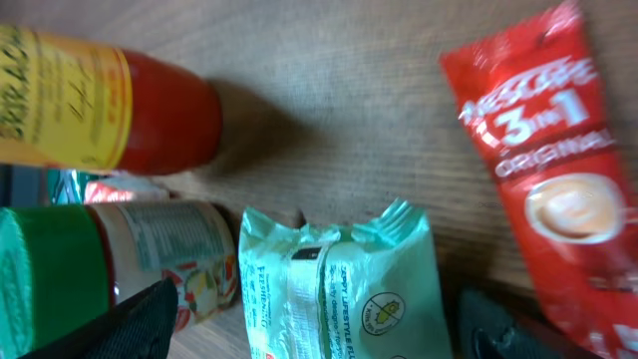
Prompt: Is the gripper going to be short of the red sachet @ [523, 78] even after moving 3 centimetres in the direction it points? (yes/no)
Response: no

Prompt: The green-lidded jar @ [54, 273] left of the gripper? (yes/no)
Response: yes

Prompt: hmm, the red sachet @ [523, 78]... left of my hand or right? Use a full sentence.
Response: Horizontally, the red sachet @ [523, 78] is offset from the gripper to the right.

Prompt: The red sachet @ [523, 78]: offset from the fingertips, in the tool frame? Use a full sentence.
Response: Measured from the fingertips in the tool frame, the red sachet @ [523, 78] lies 5.4 centimetres to the right, 6.0 centimetres up and 1.5 centimetres forward.

